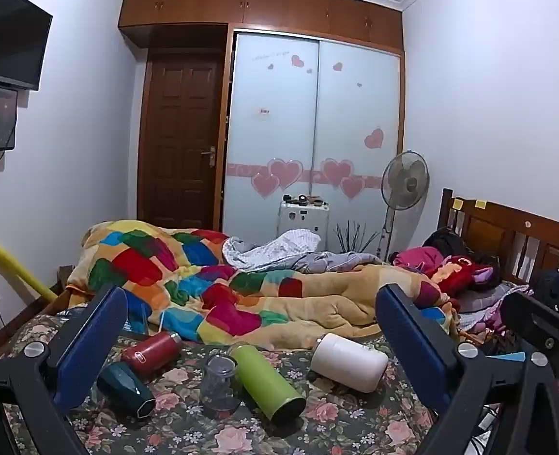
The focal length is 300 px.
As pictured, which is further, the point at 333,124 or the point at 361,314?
the point at 333,124

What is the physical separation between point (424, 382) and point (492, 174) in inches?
68.87

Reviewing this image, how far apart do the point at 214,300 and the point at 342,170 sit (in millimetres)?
1828

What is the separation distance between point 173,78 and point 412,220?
2.657m

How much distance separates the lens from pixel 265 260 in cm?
126.6

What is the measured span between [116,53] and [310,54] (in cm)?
172.6

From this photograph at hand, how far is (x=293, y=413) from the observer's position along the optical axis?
0.417m

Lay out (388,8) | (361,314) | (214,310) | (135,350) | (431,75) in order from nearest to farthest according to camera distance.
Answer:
1. (135,350)
2. (214,310)
3. (361,314)
4. (431,75)
5. (388,8)

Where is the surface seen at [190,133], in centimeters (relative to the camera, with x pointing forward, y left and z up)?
(281.4, 89.1, 94.7)

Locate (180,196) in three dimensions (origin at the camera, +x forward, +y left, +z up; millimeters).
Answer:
(2957, 1026, 320)

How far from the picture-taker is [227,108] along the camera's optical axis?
2214mm

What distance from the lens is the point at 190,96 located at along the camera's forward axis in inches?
107.07

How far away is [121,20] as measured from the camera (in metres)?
1.851

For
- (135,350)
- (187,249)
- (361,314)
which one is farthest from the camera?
(187,249)

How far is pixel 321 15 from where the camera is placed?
2053 millimetres

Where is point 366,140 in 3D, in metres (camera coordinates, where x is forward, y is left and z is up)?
(2.396, -0.757, 0.728)

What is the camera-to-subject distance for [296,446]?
37.3 cm

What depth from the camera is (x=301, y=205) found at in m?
2.183

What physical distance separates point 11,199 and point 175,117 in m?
2.003

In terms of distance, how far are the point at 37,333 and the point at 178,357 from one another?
1.275 ft

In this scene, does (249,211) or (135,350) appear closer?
(135,350)

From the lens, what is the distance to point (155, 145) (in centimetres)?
280.5

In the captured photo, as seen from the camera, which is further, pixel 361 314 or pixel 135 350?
pixel 361 314
